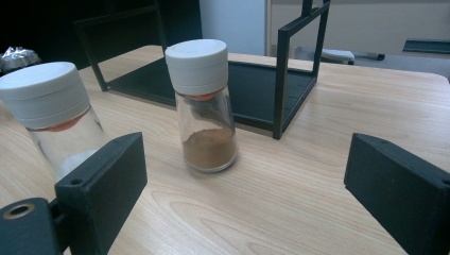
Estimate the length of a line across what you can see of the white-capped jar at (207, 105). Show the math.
Real size ≈ 5.5 cm
Edges: (177, 108), (229, 103)
Size in the image = √((229 - 177)² + (108 - 103)²) = 52 px
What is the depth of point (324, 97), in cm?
41.8
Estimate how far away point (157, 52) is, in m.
0.766
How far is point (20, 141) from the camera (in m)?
0.376
